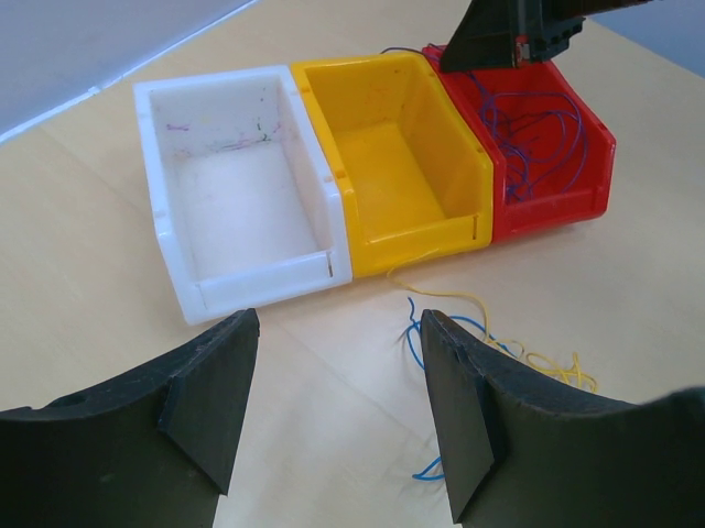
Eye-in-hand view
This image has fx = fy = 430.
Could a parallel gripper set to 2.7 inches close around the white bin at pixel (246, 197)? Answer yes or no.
no

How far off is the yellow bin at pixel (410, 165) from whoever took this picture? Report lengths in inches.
16.3 inches

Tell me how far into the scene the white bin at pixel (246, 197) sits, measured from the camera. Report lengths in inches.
14.8 inches

